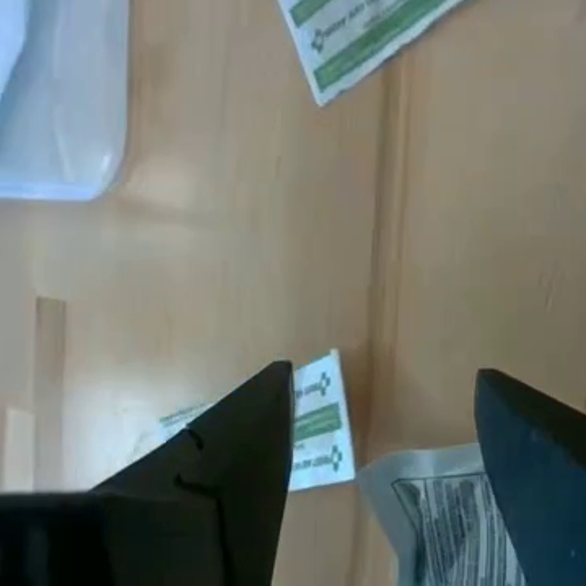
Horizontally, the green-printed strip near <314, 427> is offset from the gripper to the left.
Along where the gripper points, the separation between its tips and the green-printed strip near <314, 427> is 3.8 centimeters.
